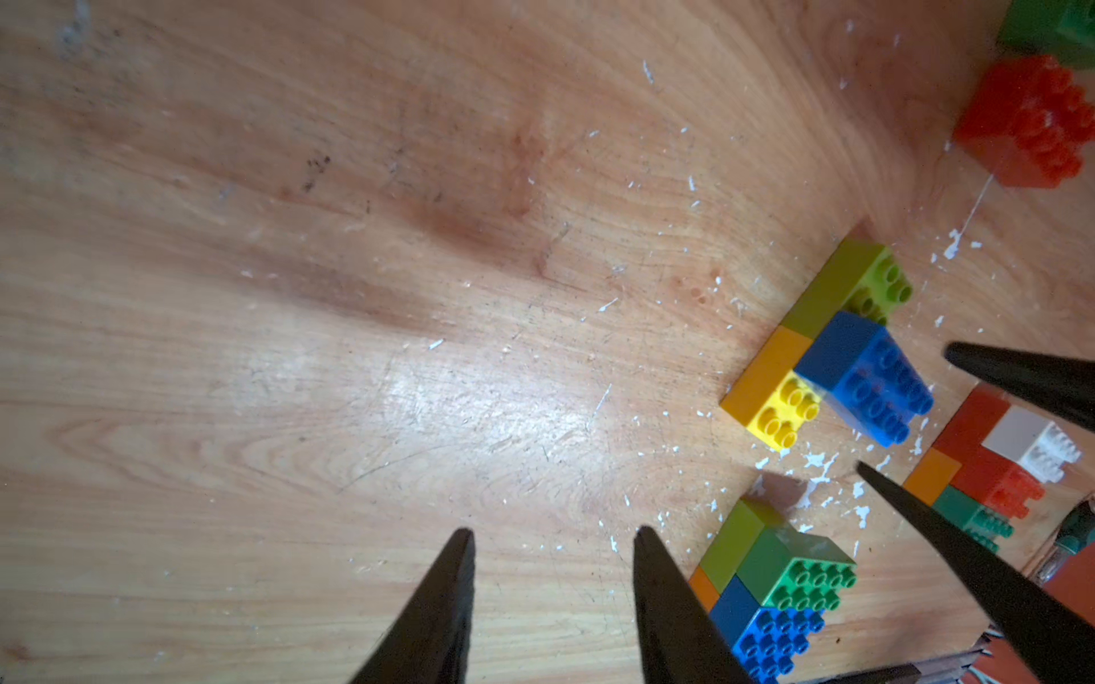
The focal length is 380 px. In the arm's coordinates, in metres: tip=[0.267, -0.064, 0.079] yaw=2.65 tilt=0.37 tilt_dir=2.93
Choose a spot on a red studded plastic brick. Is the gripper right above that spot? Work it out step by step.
Red studded plastic brick: pixel (994, 480)
Spot straight below the gripper: (496, 409)
Gap right in the picture ≈ 0.314 m
Gap up in the picture ≈ -0.095 m
Picture right, in the arm's axes = (cos(yaw), sin(yaw)) = (cos(2.65), sin(2.65)) = (-0.882, 0.472)
Picture up, in the arm's axes = (-sin(yaw), cos(yaw)) = (-0.472, -0.882)
Move = gap right × picture right + gap up × picture up = 0.314 × (-0.882, 0.472) + (-0.095) × (-0.472, -0.882) = (-0.232, 0.232) m
Target = tip + move = (0.267, -0.064) + (-0.232, 0.232) = (0.035, 0.168) m
Length of the move = √((-0.232)² + 0.232²) = 0.328 m
Lined up (within 0.02 m)? 0.328 ≥ 0.02, so no
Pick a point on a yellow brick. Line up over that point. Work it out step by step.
Yellow brick: pixel (770, 402)
Spot straight below the gripper: (496, 409)
Gap right in the picture ≈ 0.122 m
Gap up in the picture ≈ -0.010 m
Picture right, in the arm's axes = (cos(yaw), sin(yaw)) = (cos(2.65), sin(2.65)) = (-0.882, 0.472)
Picture up, in the arm's axes = (-sin(yaw), cos(yaw)) = (-0.472, -0.882)
Move = gap right × picture right + gap up × picture up = 0.122 × (-0.882, 0.472) + (-0.010) × (-0.472, -0.882) = (-0.103, 0.066) m
Target = tip + move = (0.267, -0.064) + (-0.103, 0.066) = (0.164, 0.002) m
Length of the move = √((-0.103)² + 0.066²) = 0.122 m
Already lined up (within 0.02 m)? 0.122 ≥ 0.02, so no
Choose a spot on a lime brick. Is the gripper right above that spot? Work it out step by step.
Lime brick: pixel (861, 283)
Spot straight below the gripper: (496, 409)
Gap right in the picture ≈ 0.161 m
Gap up in the picture ≈ 0.038 m
Picture right, in the arm's axes = (cos(yaw), sin(yaw)) = (cos(2.65), sin(2.65)) = (-0.882, 0.472)
Picture up, in the arm's axes = (-sin(yaw), cos(yaw)) = (-0.472, -0.882)
Move = gap right × picture right + gap up × picture up = 0.161 × (-0.882, 0.472) + 0.038 × (-0.472, -0.882) = (-0.160, 0.042) m
Target = tip + move = (0.267, -0.064) + (-0.160, 0.042) = (0.107, -0.022) m
Length of the move = √((-0.160)² + 0.042²) = 0.165 m
Lined up (within 0.02 m)? 0.165 ≥ 0.02, so no
